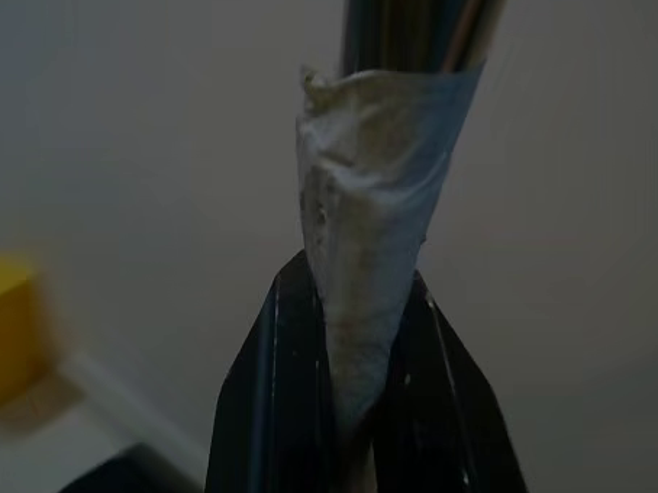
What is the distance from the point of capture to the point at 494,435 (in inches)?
2.63

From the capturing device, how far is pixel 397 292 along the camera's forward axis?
0.218 ft

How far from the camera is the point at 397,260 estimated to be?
0.07m

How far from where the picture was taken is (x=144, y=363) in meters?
0.91

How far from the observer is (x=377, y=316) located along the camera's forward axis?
0.07m

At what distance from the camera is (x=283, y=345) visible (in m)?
0.07
